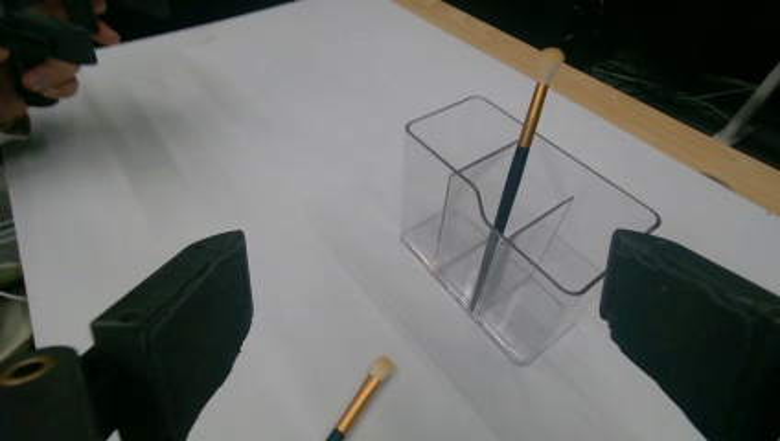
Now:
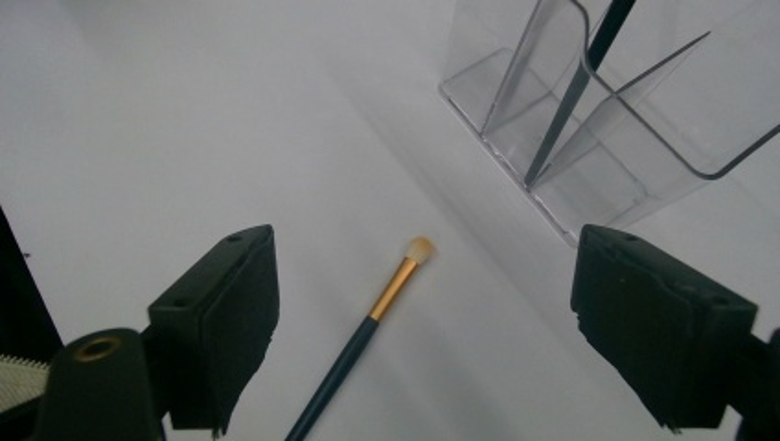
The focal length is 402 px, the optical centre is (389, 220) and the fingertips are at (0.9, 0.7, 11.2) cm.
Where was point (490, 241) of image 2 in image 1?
[443, 360]
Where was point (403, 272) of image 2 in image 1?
[367, 388]
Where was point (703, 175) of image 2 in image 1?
[572, 293]
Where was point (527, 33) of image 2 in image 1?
[447, 201]
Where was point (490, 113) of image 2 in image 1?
[436, 254]
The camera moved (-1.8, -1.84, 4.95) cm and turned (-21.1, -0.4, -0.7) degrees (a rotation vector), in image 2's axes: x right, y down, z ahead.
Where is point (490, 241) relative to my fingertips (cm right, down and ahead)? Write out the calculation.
In image 1: (443, 360)
Lens distortion: small
Without the rotation = (443, 360) rotated by (21.1, 0.4, 0.7) degrees = (442, 207)
Parallax in x = 442 − 490 = -48 px
Pixels from centre = 442 − 389 = 53 px
Depth = (focal length × move right − pixels from centre × move ahead) ÷ parallax = (402 × (-1.8) − 53 × 4.95) ÷ (-48) = (-723.6 − 262.35) ÷ (-48) = -985.95 ÷ (-48) = 20.5 cm
Right of the camera = (x − centre x) × depth ÷ focal length = (490 − 389) × 20.5 ÷ 402 = 5.2 cm
Down from the camera = (y − centre y) × depth ÷ focal length = (241 − 220) × 20.5 ÷ 402 = 1.1 cm
From the fingertips = (right, down, depth) − fingertips = (5.2, 1.1, 20.5) − (0.9, 0.7, 11.2) = (4.3, 0.4, 9.3) cm
Between the fingers? no
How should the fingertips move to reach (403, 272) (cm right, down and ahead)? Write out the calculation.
In image 1: (367, 388)
Lens distortion: small
Without the rotation = (367, 388) rotated by (21.1, 0.4, 0.7) degrees = (370, 231)
Parallax in y = 231 − 272 = -41 px
Pixels from centre = 231 − 220 = 11 px
Depth = (focal length × move down − pixels from centre × move ahead) ÷ parallax = (402 × (-1.84) − 11 × 4.95) ÷ (-41) = (-739.68 − 54.45) ÷ (-41) = -794.13 ÷ (-41) = 19.4 cm
Right of the camera = (x − centre x) × depth ÷ focal length = (403 − 389) × 19.4 ÷ 402 = 0.7 cm
Down from the camera = (y − centre y) × depth ÷ focal length = (272 − 220) × 19.4 ÷ 402 = 2.5 cm
From the fingertips = (right, down, depth) − fingertips = (0.7, 2.5, 19.4) − (0.9, 0.7, 11.2) = (-0.2, 1.8, 8.2) cm
Between the fingers? no
